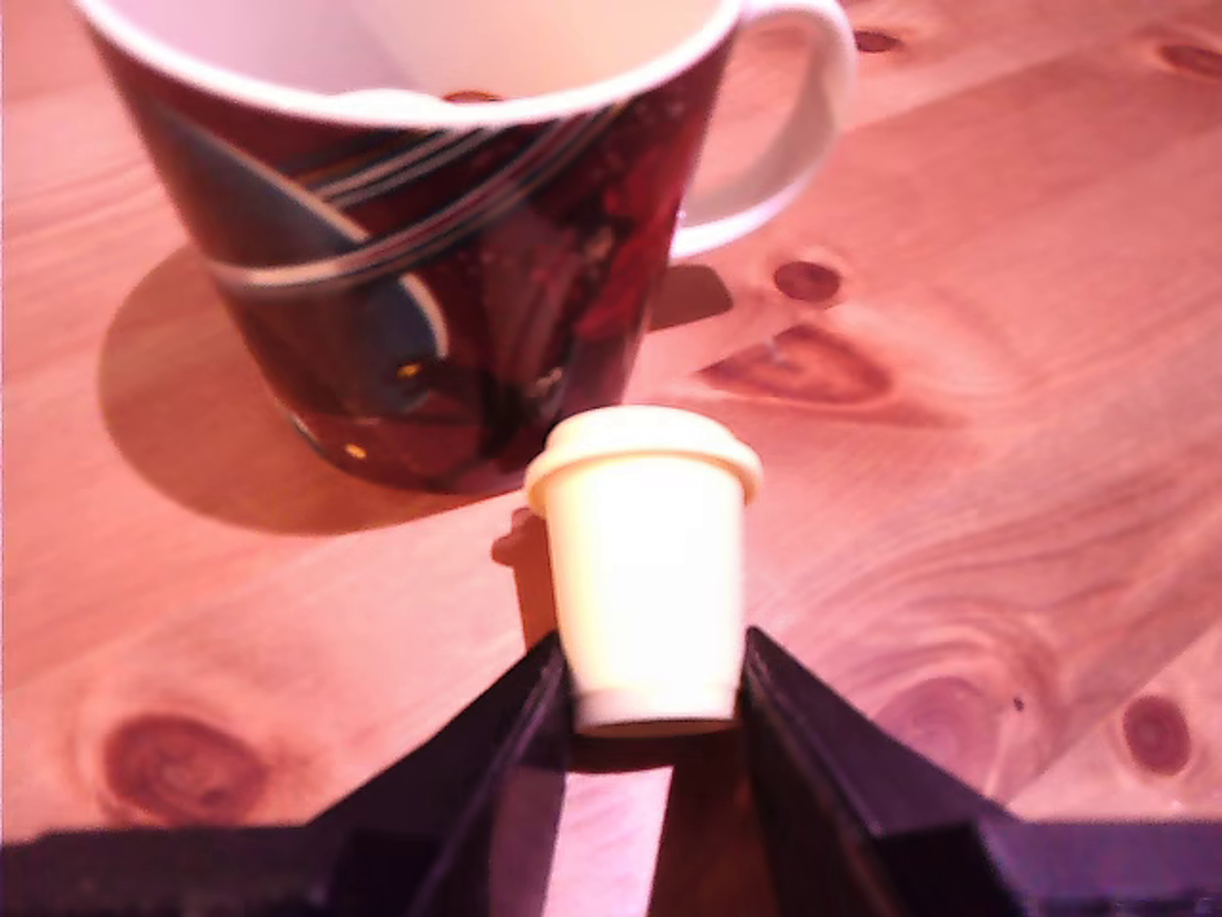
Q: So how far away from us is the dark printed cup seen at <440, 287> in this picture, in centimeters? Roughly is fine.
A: 10
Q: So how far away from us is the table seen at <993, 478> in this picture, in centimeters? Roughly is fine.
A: 17
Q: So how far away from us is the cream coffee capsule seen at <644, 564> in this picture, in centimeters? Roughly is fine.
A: 12
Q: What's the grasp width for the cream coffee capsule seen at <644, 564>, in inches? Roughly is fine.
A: 1
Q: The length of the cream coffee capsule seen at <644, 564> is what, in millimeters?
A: 44
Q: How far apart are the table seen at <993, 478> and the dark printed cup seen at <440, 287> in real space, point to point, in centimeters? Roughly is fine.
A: 11
